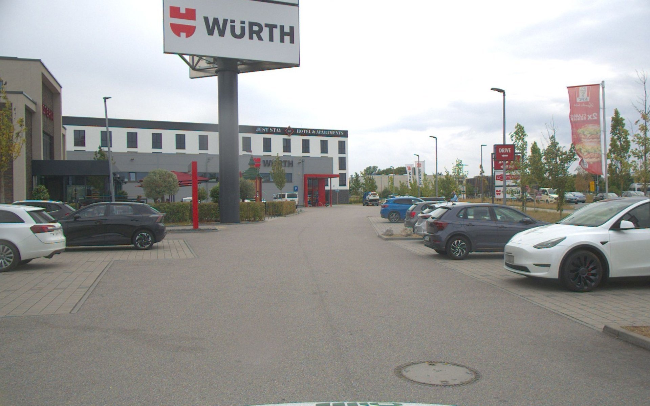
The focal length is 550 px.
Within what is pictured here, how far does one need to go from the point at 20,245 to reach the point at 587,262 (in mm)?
11794

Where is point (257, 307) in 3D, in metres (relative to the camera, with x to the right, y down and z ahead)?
(-1.07, 1.51, 8.01)

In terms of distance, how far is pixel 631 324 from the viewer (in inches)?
252

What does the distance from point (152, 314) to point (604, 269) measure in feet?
24.6

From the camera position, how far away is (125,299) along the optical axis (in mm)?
8766

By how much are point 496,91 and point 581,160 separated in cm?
516

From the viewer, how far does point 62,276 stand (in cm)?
1151

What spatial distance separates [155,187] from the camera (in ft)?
108

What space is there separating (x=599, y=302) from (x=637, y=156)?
14.6 m

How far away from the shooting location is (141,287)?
32.4 ft

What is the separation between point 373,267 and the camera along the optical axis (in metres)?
12.9

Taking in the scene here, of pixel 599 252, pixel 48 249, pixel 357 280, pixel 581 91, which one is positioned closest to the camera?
pixel 599 252

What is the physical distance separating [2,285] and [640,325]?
1059 centimetres

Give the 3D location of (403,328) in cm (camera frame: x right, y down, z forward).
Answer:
(90, 150, 667)

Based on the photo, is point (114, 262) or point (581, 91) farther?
point (581, 91)

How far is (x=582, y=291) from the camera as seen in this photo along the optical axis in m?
9.44

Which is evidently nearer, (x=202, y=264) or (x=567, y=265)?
(x=567, y=265)

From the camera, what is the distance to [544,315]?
24.3 ft

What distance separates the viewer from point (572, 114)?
2507 cm

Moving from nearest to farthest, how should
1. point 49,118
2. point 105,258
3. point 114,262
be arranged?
point 114,262, point 105,258, point 49,118

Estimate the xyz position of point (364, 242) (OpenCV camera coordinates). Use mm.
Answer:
(1253, 1506, 20072)

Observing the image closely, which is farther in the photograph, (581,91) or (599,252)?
(581,91)

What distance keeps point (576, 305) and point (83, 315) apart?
707 centimetres
